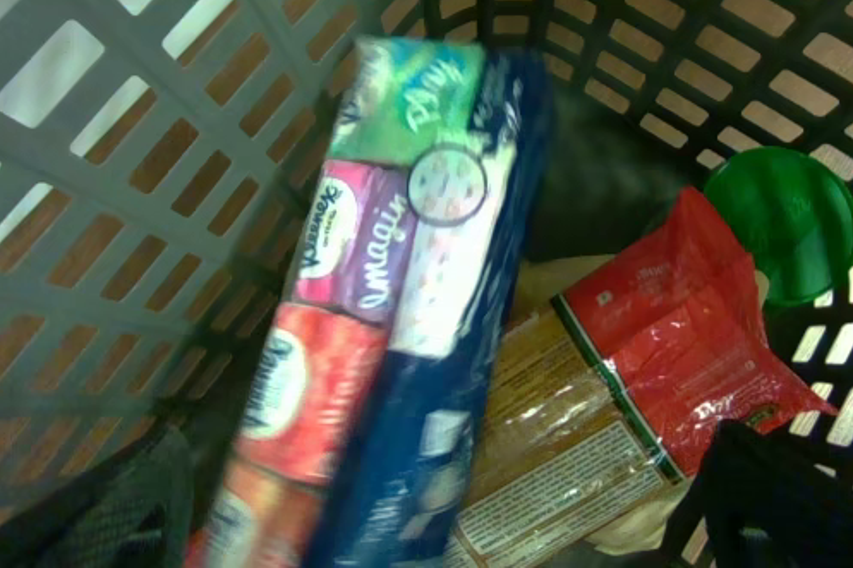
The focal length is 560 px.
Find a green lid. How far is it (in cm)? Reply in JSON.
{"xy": [781, 199], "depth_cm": 22.5}
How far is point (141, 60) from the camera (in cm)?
15.1
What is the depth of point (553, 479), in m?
0.207
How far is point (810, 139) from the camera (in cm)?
23.6
